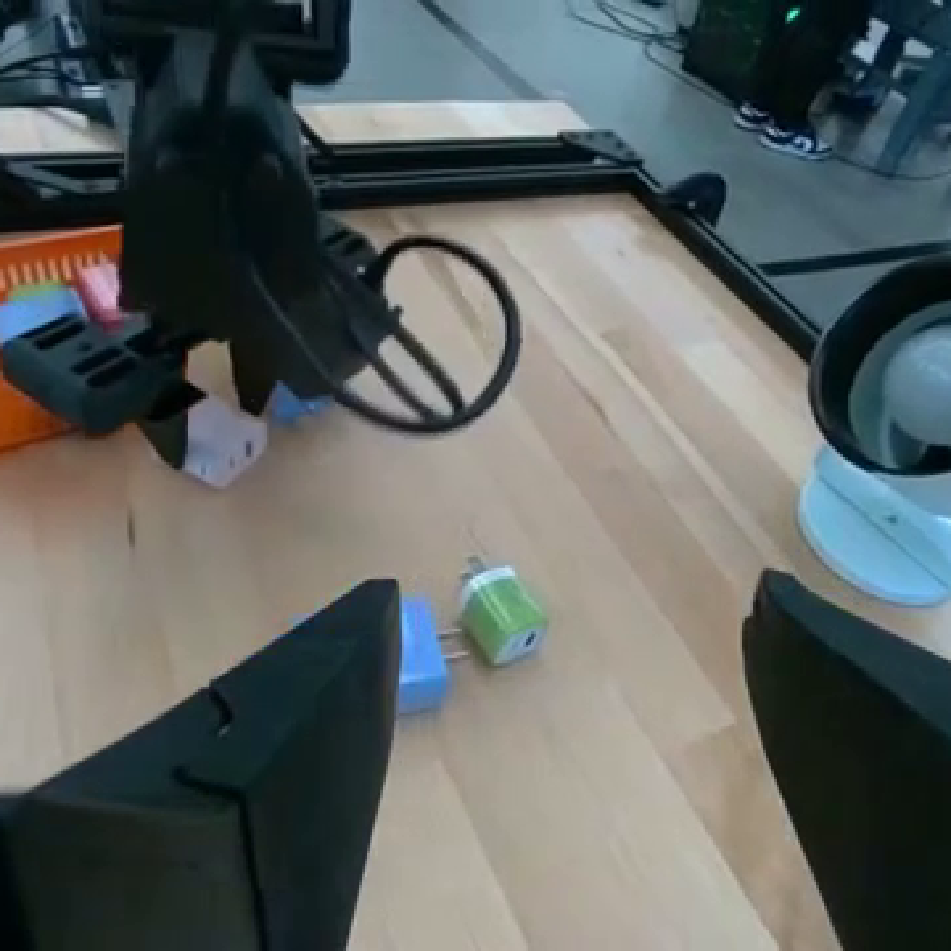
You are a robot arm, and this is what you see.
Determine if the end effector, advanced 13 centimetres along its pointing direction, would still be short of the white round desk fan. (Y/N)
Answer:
Y
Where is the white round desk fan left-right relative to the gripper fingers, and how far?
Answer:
19.9 centimetres right
